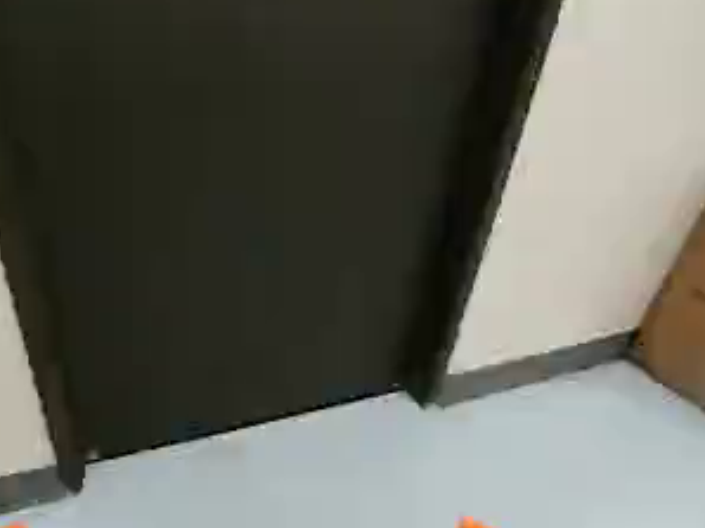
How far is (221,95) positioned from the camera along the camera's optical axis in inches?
39.00

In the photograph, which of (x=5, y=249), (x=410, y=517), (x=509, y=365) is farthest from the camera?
(x=509, y=365)

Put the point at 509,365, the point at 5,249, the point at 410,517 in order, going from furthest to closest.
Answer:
1. the point at 509,365
2. the point at 410,517
3. the point at 5,249

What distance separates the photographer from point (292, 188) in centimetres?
112.8

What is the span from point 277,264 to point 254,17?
42.1 cm

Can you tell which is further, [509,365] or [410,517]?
[509,365]

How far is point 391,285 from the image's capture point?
53.68 inches

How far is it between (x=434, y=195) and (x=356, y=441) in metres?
0.571

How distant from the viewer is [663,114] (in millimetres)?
1452

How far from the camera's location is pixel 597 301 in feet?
5.472

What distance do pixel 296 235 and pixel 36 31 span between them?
21.92 inches

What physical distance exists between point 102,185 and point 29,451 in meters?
0.541

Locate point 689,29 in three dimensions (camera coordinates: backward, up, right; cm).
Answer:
(-136.8, 42.2, 62.4)

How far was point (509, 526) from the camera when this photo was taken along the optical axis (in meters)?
1.200

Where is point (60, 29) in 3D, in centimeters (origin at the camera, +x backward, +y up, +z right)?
(-82.6, 32.9, -41.2)

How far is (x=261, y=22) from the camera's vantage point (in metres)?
0.985

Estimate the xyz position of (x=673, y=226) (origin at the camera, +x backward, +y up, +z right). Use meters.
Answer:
(-1.671, 0.069, 0.782)

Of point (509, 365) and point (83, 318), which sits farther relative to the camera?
point (509, 365)

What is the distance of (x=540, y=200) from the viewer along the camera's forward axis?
1.377 m

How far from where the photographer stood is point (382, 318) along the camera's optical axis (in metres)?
1.395

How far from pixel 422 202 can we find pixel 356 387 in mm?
470

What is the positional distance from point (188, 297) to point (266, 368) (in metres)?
0.279
